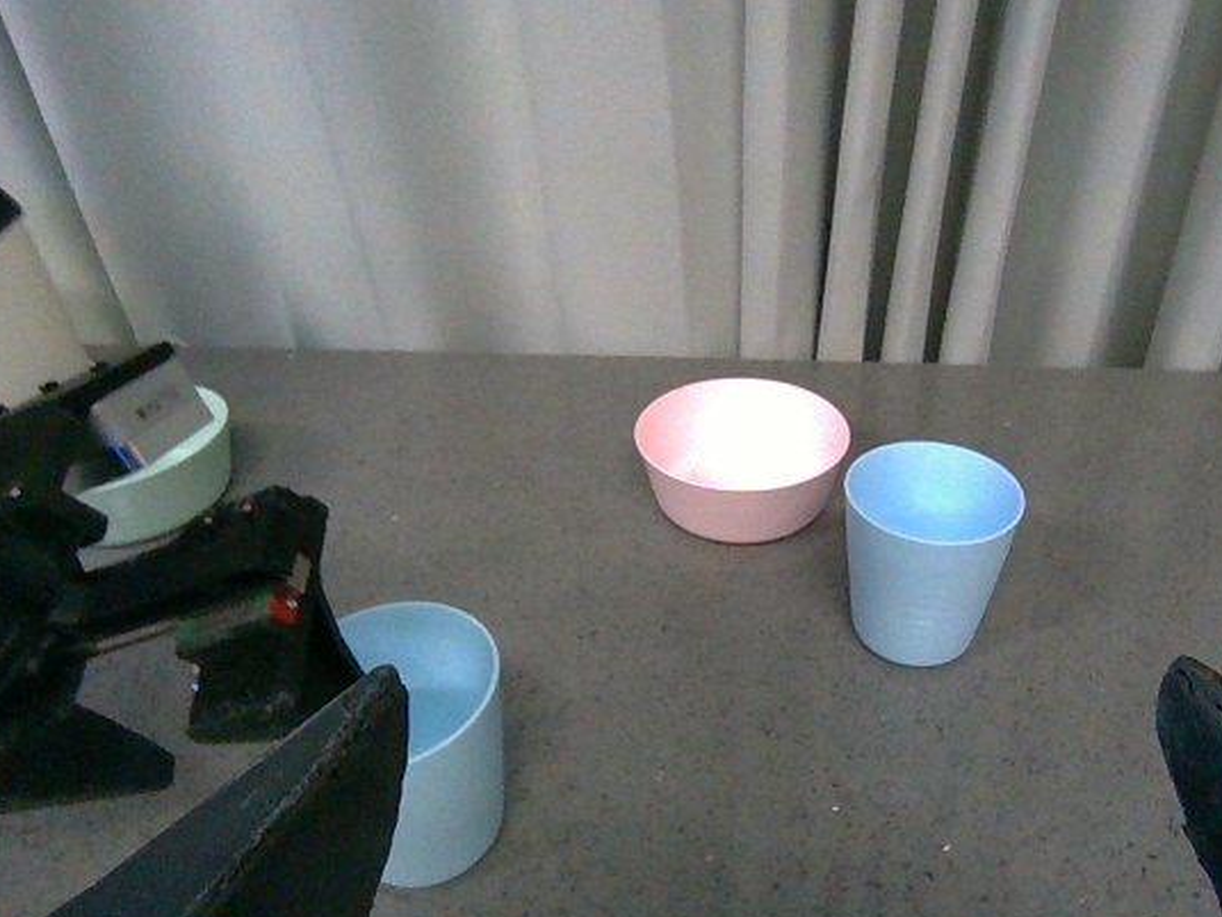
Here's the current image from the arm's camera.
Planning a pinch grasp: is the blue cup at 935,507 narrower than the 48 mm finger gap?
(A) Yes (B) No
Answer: (B)
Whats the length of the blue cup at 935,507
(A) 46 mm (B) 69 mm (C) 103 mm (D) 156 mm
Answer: (C)
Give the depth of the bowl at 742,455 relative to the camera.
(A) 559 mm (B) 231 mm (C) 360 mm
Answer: (A)
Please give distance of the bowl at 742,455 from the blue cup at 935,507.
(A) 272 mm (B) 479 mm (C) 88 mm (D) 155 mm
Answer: (D)
